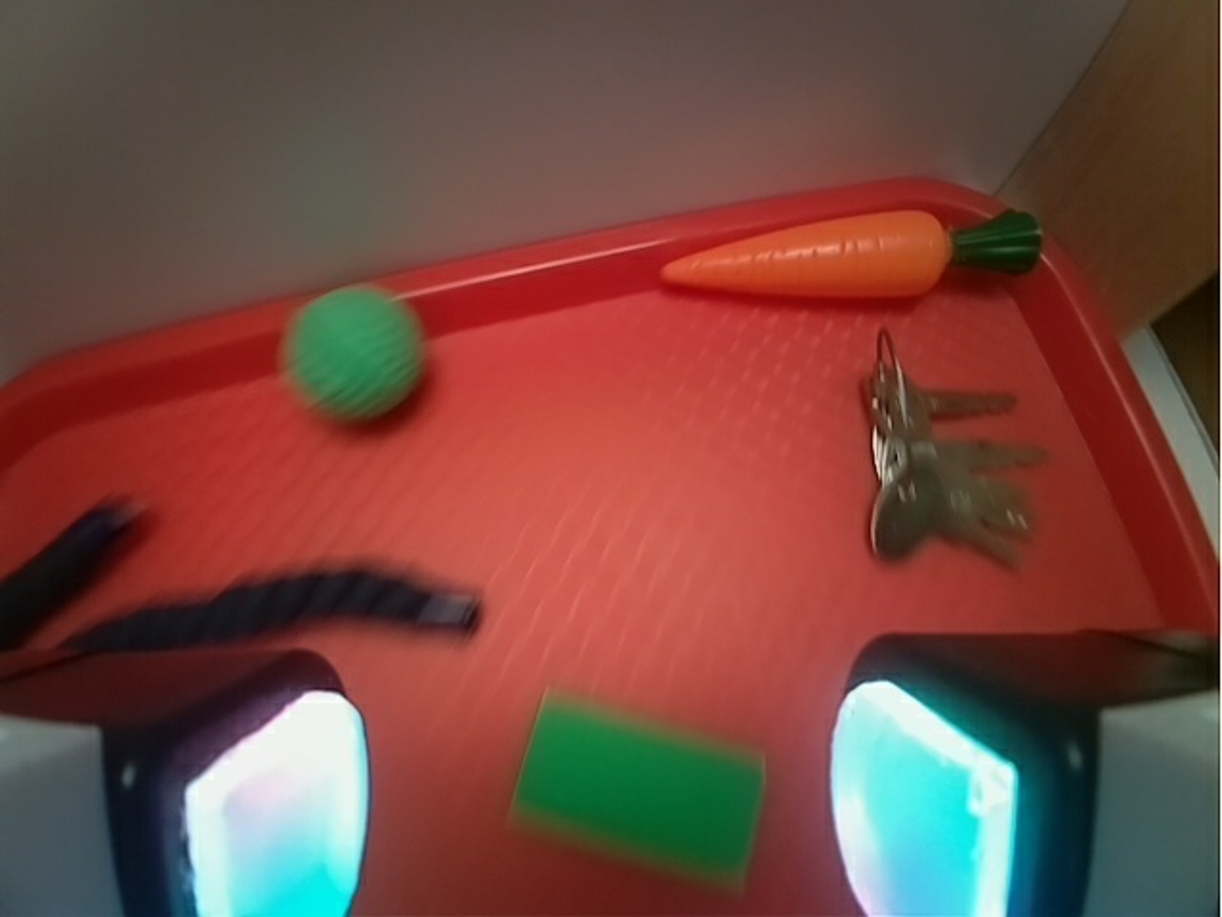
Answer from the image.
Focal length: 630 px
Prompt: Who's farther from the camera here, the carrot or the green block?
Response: the carrot

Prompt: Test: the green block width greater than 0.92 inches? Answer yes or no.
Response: yes

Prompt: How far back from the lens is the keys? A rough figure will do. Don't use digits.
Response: eight inches

